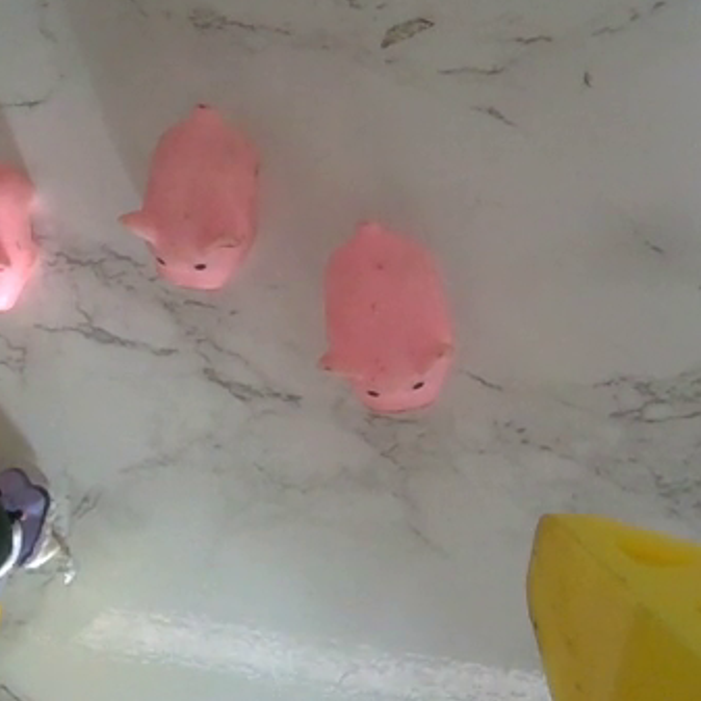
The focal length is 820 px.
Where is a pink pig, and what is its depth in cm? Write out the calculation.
Location: (194, 219)
Edge pixels: (164, 276), (238, 129)
Size in the image = √((238 - 164)² + (276 - 129)²) = 165 px
True size ≈ 4.4 cm
Distance = focal length × true size / size in the image = 820 × 4.4 / 165 = 21.9 cm
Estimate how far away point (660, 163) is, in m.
0.204
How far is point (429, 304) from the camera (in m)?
0.200
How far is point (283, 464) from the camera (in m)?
0.232
